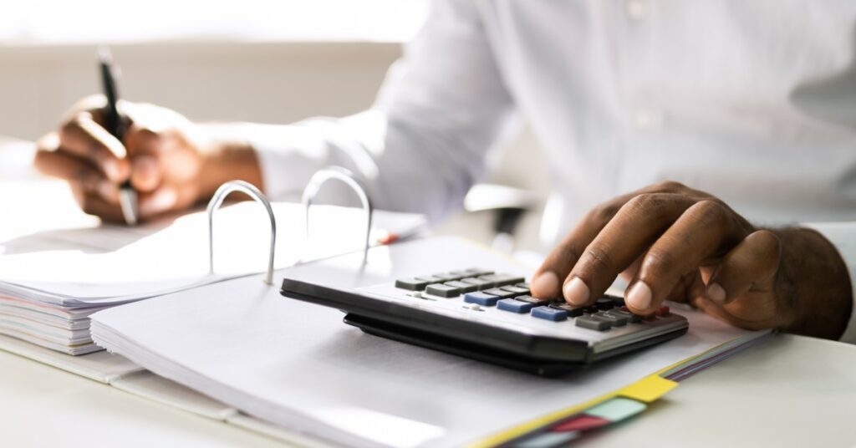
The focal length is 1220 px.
### If I'm looking through this camera, how far away is the pen @ (x=117, y=131)?
0.888m

### The calculator @ (x=494, y=318) — real length?
0.185m

### Not the length, the width: how wide is the pen @ (x=117, y=131)?
0.012m

### Guess the length of the pen @ (x=117, y=131).
0.130m

